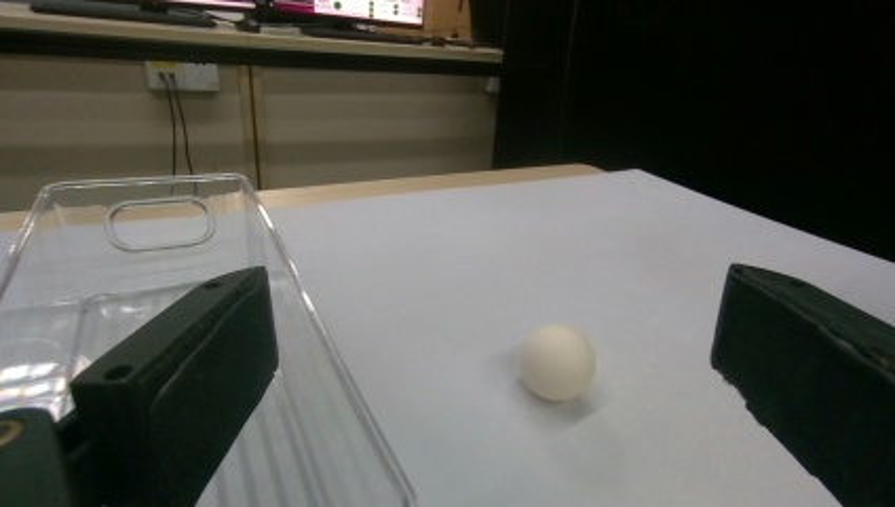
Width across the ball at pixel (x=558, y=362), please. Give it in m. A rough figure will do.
0.04
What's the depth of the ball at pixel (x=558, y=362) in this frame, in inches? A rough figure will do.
9
